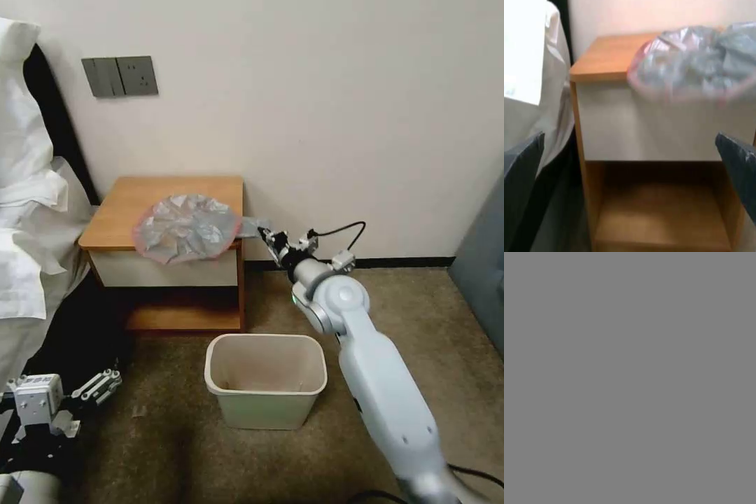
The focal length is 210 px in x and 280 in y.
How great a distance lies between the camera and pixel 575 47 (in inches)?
28.90

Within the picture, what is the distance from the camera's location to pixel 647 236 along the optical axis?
0.590 meters

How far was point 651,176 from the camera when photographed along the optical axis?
0.762 meters

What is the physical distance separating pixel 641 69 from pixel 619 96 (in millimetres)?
68

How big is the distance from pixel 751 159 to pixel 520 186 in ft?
0.353

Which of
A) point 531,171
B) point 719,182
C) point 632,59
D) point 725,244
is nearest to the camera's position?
point 531,171

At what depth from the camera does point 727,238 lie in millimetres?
584

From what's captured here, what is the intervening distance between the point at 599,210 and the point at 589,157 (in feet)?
0.671

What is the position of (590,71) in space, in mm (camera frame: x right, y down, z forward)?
(-79, -83, 410)

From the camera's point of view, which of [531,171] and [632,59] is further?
[632,59]

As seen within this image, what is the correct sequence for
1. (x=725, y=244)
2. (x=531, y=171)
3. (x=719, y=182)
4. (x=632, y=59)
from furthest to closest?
1. (x=719, y=182)
2. (x=725, y=244)
3. (x=632, y=59)
4. (x=531, y=171)

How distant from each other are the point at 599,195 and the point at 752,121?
427 mm

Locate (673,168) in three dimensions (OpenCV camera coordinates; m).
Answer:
(0.163, 0.119, 0.796)

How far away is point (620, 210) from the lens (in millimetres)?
655

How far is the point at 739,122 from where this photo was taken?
430 millimetres

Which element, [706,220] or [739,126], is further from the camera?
[706,220]

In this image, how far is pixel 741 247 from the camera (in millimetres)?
649

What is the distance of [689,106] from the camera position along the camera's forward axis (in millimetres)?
423

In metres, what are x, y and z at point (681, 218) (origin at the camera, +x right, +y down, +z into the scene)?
(0.153, 0.209, 0.634)

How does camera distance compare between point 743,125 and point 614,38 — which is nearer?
point 743,125

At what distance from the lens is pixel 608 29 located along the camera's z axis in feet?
2.318

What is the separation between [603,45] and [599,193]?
33.6cm

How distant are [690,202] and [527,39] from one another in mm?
633
